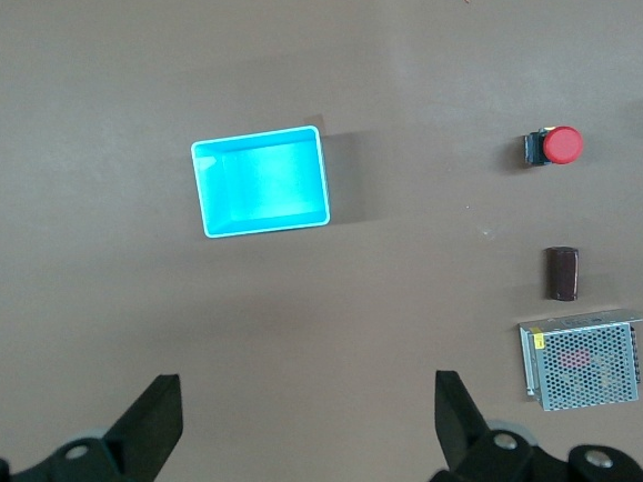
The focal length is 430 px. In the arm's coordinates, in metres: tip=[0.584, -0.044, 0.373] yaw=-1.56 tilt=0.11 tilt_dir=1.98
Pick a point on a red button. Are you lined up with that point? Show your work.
Red button: pixel (560, 148)
Going straight down, the gripper lands at: (360, 229)
Error right in the picture ≈ 0.212 m
Error up in the picture ≈ 0.095 m
Picture right, in the arm's axes = (cos(yaw), sin(yaw)) = (cos(-1.56), sin(-1.56)) = (0.011, -1.000)
Picture up, in the arm's axes = (-sin(yaw), cos(yaw)) = (1.000, 0.011)
Move = error right * picture right + error up * picture up = 0.212 * (0.011, -1.000) + 0.095 * (1.000, 0.011) = (0.097, -0.211) m
New position = tip + move = (0.584, -0.044) + (0.097, -0.211) = (0.681, -0.255) m
Length of the move = sqrt(0.097^2 + (-0.211)^2) = 0.232 m
Lined up (within 0.02 m)? 0.232 >= 0.02, so no
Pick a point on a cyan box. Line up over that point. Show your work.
Cyan box: pixel (262, 182)
Going straight down, the gripper lands at: (360, 229)
Error right in the picture ≈ -0.124 m
Error up in the picture ≈ 0.060 m
Picture right, in the arm's axes = (cos(yaw), sin(yaw)) = (cos(-1.56), sin(-1.56)) = (0.011, -1.000)
Picture up, in the arm's axes = (-sin(yaw), cos(yaw)) = (1.000, 0.011)
Move = error right * picture right + error up * picture up = -0.124 * (0.011, -1.000) + 0.060 * (1.000, 0.011) = (0.059, 0.125) m
New position = tip + move = (0.584, -0.044) + (0.059, 0.125) = (0.643, 0.081) m
Length of the move = sqrt(0.059^2 + 0.125^2) = 0.138 m
Lined up to begin with (within 0.02 m)? 0.138 >= 0.02, so no
